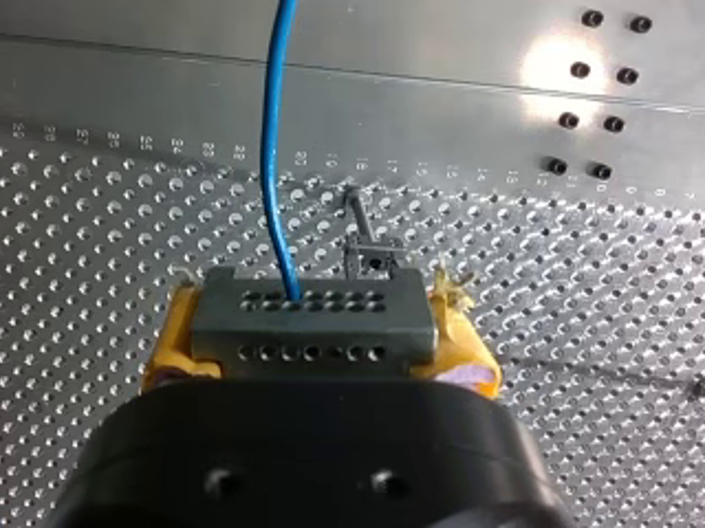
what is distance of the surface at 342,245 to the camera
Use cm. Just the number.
45.2
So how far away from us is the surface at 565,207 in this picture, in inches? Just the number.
17.9
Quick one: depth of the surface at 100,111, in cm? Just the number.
40.8
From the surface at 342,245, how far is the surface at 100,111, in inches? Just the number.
7.0
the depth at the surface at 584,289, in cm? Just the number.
48.0
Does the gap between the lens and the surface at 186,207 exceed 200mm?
Yes.
